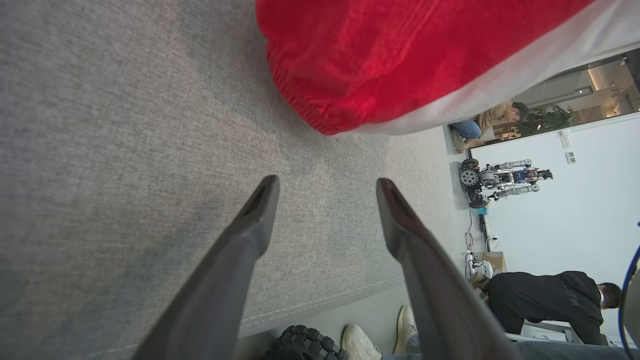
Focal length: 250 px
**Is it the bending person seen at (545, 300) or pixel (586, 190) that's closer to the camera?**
bending person seen at (545, 300)

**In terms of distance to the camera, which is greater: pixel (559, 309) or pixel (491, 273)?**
pixel (491, 273)

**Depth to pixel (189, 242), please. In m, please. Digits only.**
0.11

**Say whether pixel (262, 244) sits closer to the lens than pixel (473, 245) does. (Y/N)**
Y

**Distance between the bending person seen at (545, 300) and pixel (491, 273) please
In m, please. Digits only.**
0.56

